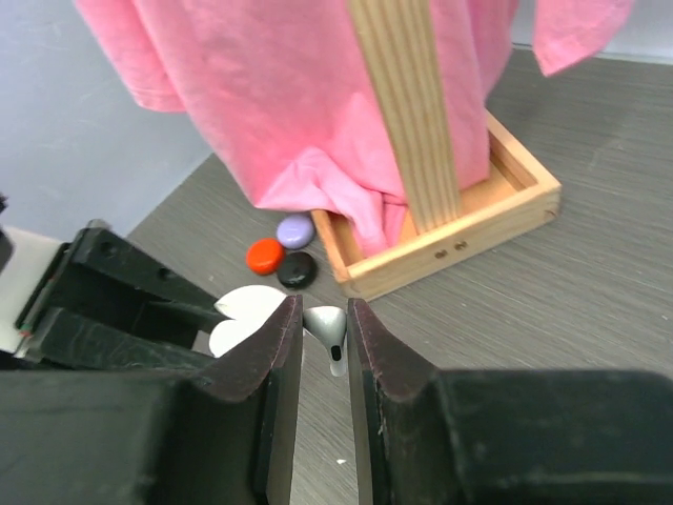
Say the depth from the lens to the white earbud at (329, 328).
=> Approx. 5.6 inches
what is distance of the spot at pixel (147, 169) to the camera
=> Approx. 27.8 inches
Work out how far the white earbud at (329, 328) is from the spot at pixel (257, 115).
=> Approx. 14.5 inches
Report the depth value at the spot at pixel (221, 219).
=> Approx. 24.2 inches
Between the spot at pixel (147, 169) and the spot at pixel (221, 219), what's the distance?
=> Approx. 7.9 inches
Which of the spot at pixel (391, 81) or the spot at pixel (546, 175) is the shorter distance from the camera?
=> The spot at pixel (391, 81)
